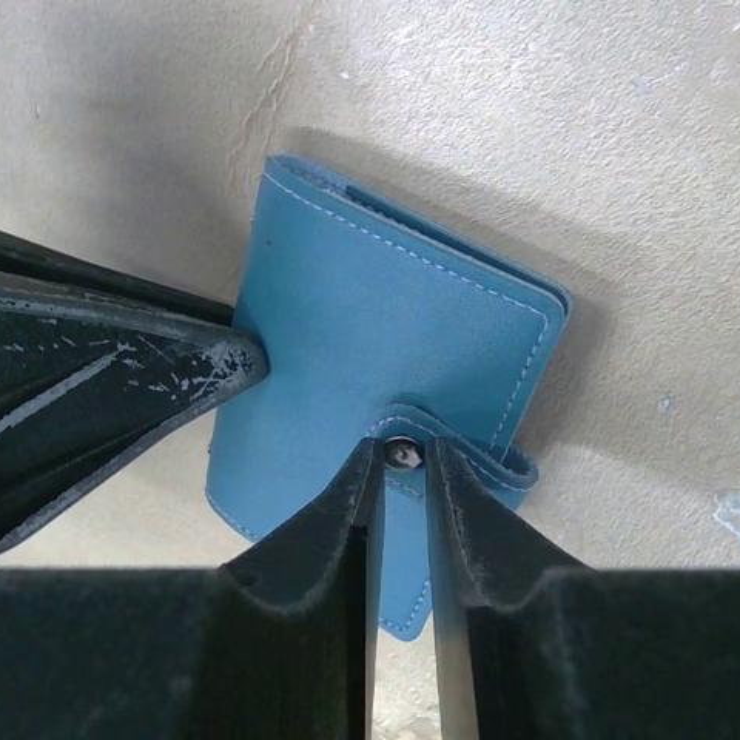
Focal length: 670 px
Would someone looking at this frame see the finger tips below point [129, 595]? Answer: no
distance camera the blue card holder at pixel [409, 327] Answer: 0.153 meters
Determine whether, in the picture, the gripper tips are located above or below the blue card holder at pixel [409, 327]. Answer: below
